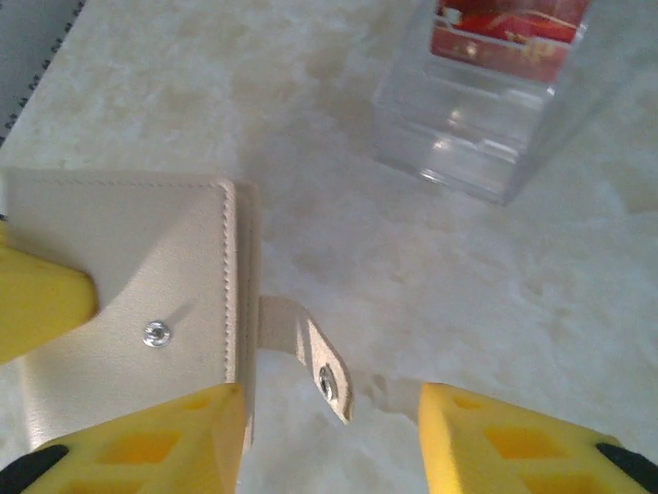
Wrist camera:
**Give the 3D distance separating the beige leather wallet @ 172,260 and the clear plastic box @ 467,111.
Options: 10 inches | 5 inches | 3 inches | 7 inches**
10 inches

